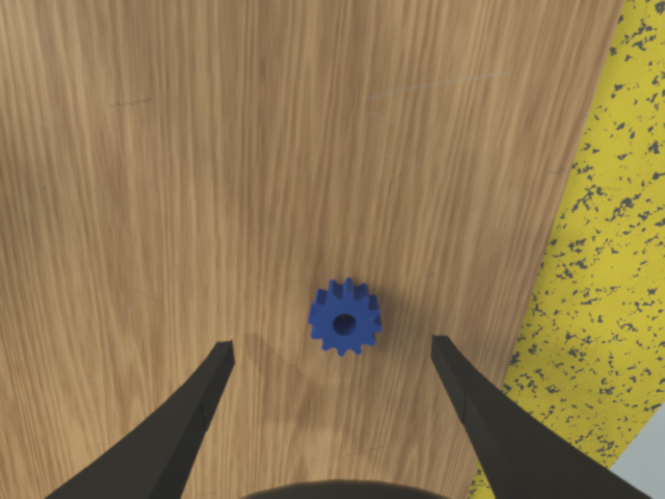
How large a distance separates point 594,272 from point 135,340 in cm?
18.6

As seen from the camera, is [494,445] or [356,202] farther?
[356,202]

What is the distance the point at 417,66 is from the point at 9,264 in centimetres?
17.0

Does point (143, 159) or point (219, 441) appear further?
point (219, 441)

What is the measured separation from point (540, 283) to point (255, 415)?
0.438ft

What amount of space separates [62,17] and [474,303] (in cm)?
17.1

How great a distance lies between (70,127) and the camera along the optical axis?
122 mm

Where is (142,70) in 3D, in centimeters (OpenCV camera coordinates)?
(-6.2, -5.9, 11.6)

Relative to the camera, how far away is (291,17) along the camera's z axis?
10.9cm

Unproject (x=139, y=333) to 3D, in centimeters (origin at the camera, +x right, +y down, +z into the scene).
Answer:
(-8.1, 3.5, 14.8)

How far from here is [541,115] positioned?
4.54 inches

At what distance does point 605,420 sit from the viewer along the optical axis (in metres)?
0.16

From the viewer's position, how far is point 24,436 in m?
0.17

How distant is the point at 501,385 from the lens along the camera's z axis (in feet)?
0.49

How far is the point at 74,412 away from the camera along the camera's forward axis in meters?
0.16

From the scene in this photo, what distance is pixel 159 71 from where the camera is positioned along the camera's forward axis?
0.379 ft
